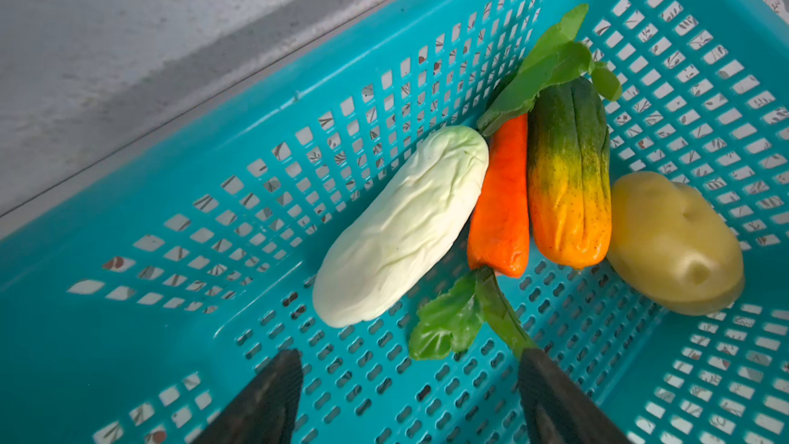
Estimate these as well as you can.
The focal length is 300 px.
Prompt: In the tool frame, what's the up-or-down component of the offset to the green-and-orange vegetable at (568, 175) from the tool axis (millimetres)? Positive means down.
Response: -14

Prompt: Would the white corn at (401, 228) remain out ahead of the end effector after it moves 200 millimeters forward?
Response: No.

Prompt: In which direction and by how much should the end effector translate sideways to align with the green leaves at (446, 322) (millimetres)? Use signs: + is right.
Response: +22

Prompt: The distance from the gripper fingertips to the yellow potato at (675, 242) is what (millimetres)?
Response: 172

Prompt: Work out how far left or right the carrot at (503, 200) is from the claw. Answer in millimetres. Count right as positive.
Response: +59

Prompt: How should I move, left or right, to get my gripper in line with the green-and-orange vegetable at (568, 175)?
Response: right

